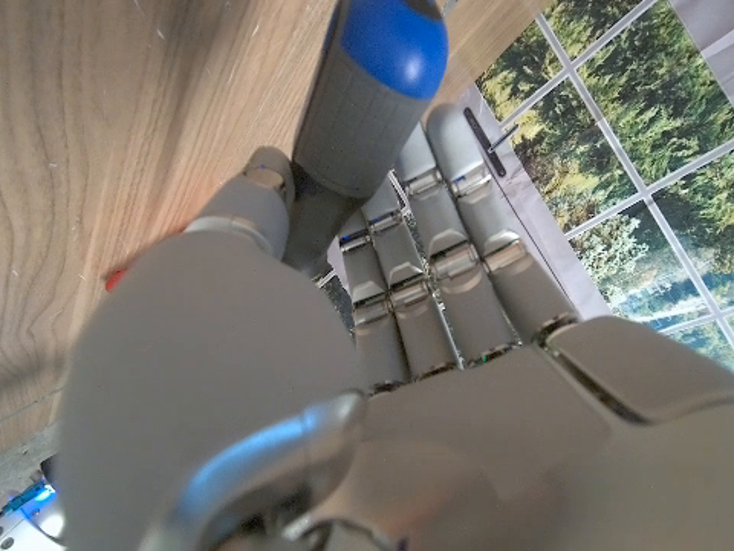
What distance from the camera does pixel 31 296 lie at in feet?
0.96

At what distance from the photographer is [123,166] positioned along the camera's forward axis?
0.768ft

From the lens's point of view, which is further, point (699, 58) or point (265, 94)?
point (699, 58)

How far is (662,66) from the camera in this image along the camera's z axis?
42.1 centimetres

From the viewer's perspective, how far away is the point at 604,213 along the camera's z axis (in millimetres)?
502

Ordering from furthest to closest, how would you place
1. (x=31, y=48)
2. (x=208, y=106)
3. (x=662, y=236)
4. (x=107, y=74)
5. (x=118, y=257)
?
(x=662, y=236) > (x=118, y=257) > (x=208, y=106) > (x=107, y=74) > (x=31, y=48)

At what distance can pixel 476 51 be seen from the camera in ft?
1.47

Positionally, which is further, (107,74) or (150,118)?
(150,118)

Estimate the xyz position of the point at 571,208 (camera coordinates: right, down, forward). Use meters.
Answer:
(0.327, -0.097, 0.525)

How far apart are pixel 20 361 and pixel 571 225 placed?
728mm

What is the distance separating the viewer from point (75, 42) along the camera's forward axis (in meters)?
0.16

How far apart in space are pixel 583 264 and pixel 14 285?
2.207 ft

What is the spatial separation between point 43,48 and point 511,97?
21.71 inches

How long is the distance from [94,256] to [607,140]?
2.048 ft

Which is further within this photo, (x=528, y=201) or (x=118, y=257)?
(x=528, y=201)

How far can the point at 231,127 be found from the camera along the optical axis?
26.8 centimetres

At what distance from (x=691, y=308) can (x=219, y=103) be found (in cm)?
64.7

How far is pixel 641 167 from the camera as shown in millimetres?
463

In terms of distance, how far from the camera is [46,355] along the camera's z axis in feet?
1.35

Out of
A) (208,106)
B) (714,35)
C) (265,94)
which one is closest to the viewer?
(208,106)

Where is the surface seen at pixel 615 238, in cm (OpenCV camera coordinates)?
(38.5, -5.3, 50.2)

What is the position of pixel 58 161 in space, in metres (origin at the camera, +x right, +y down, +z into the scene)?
(-0.169, -0.057, 0.202)

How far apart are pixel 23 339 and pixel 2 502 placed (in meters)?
0.51
